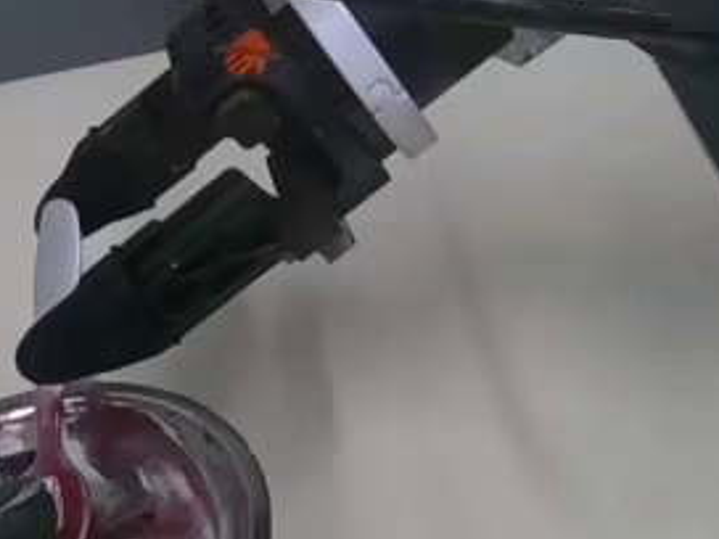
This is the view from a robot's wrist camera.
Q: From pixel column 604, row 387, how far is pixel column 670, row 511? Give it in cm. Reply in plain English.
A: In the real scene, pixel column 604, row 387 and pixel column 670, row 511 are separated by 5.3 centimetres, point to point.
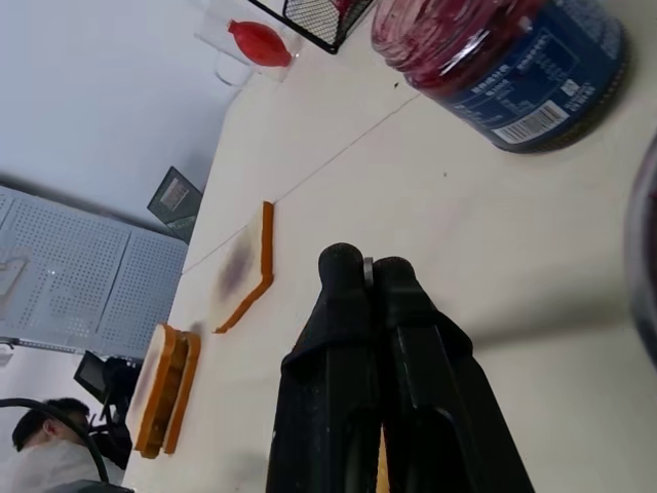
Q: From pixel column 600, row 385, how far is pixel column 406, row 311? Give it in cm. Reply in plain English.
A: In the real scene, pixel column 600, row 385 and pixel column 406, row 311 are separated by 9.6 centimetres, point to point.
